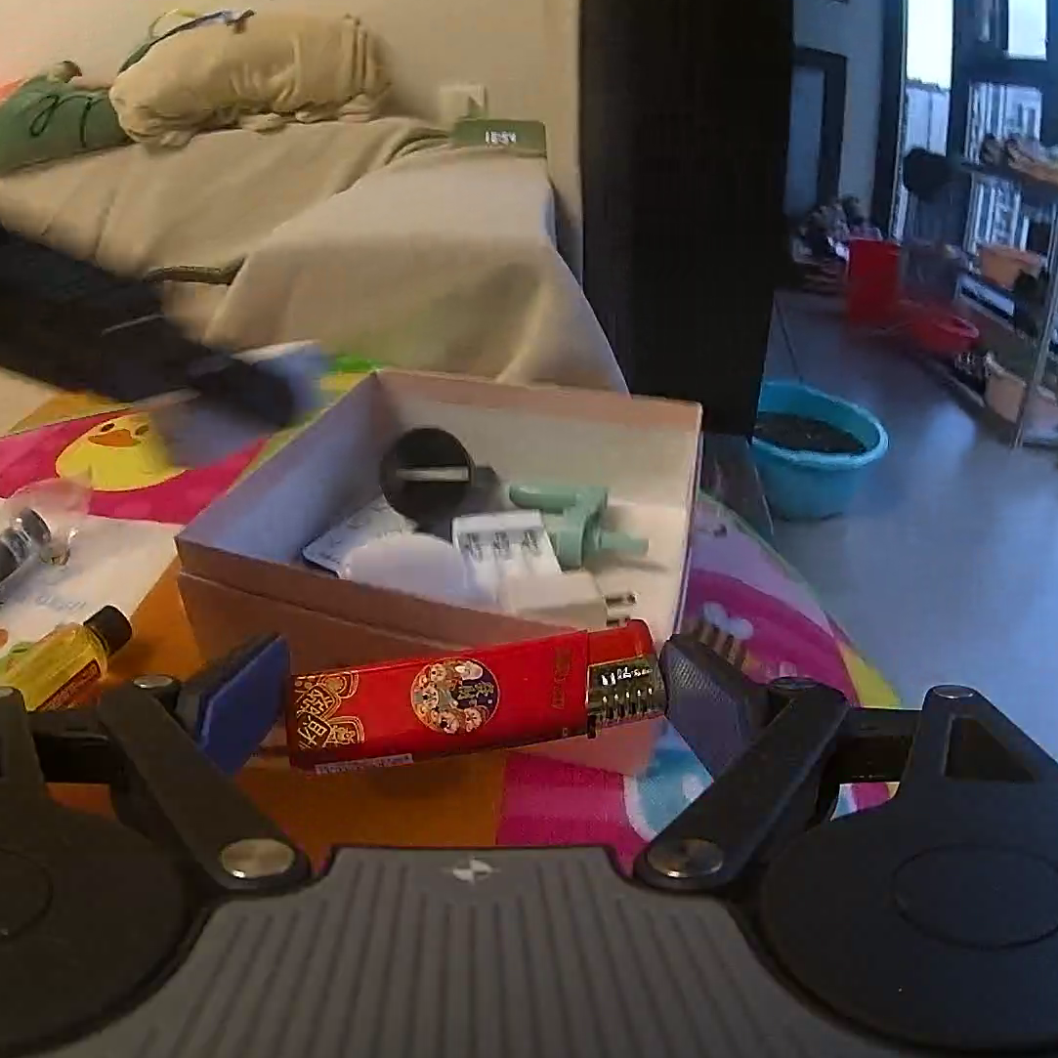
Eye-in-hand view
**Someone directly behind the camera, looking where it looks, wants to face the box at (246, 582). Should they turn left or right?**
left

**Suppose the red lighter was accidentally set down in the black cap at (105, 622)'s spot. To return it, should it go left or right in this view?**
right

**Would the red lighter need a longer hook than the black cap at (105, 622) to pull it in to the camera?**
no

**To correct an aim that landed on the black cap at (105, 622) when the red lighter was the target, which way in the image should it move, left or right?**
right

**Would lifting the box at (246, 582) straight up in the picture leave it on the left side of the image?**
yes

